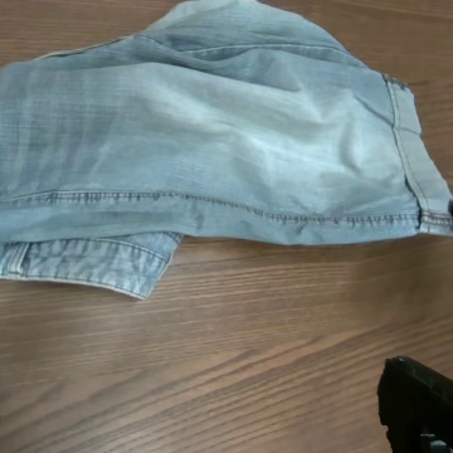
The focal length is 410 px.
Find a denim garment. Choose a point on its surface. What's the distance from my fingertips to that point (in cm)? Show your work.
Where the fingertips would meet: at (187, 372), depth ≈ 9.5 cm
Denim garment: at (210, 126), depth ≈ 34.5 cm
Forward = object depth - fingertip depth = 34.5 - 9.5 = 25.0 cm
Right of the fingertips ≈ 1.7 cm
Down from the fingertips ≈ -11.9 cm
Straight-line distance = √(forward² + right² + down²) = √(25.0² + 1.7² + (-11.9)²) = 27.7 cm
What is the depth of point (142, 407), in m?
0.367
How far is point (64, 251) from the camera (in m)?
0.330
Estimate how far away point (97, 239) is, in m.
0.334
